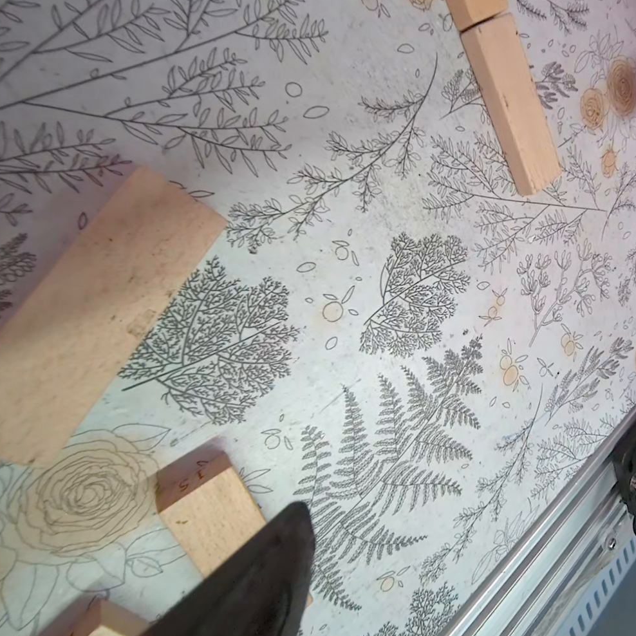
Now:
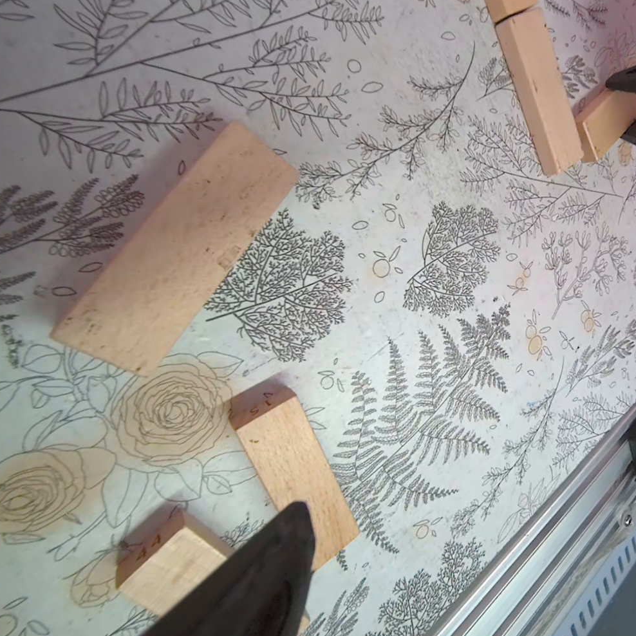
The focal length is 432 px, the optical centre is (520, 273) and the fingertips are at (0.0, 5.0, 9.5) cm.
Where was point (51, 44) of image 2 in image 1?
out of view
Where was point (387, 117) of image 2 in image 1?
[335, 144]
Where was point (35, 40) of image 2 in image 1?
out of view
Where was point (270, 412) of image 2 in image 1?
[201, 487]
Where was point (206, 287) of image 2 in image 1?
[115, 360]
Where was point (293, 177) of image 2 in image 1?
[219, 224]
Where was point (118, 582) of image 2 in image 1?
out of view
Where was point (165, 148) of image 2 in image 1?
[60, 200]
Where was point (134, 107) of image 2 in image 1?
[17, 155]
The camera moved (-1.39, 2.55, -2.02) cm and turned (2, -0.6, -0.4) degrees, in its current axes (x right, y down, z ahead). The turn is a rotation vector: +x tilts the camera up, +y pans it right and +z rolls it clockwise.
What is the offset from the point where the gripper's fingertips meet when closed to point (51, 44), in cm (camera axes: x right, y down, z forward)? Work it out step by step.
In image 1: out of view, so can't triangulate
Depth by eye: about 14.0 cm
Right of the camera: about -15.2 cm
Down from the camera: about -7.0 cm
From the fingertips = (right, down, depth) - fingertips = (-15.2, -7.0, 14.0) - (0.0, 5.0, 9.5) = (-15.2, -12.0, 4.5) cm
Would closing now pinch that exact spot? no
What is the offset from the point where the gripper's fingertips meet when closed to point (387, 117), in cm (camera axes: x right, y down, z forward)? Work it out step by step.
In image 1: (335, 144)
Lens distortion: small
Without the rotation = (335, 144) rotated by (-2, 0.6, 0.4) degrees = (343, 160)
Shift in x = 343 - 387 = -44 px
Pixels from centre = 343 - 520 = -177 px
Depth = (focal length * move right - pixels from centre * move ahead) / shift = (432 * (-1.39) - (-177) * (-2.02)) / (-44) = (-600.48 - 357.54) / (-44) = -958.02 / (-44) = 21.8 cm
Right of the camera: about -6.7 cm
Down from the camera: about -7.4 cm
From the fingertips = (right, down, depth) - fingertips = (-6.7, -7.4, 21.8) - (0.0, 5.0, 9.5) = (-6.7, -12.4, 12.3) cm
Would closing now pinch that exact spot? no
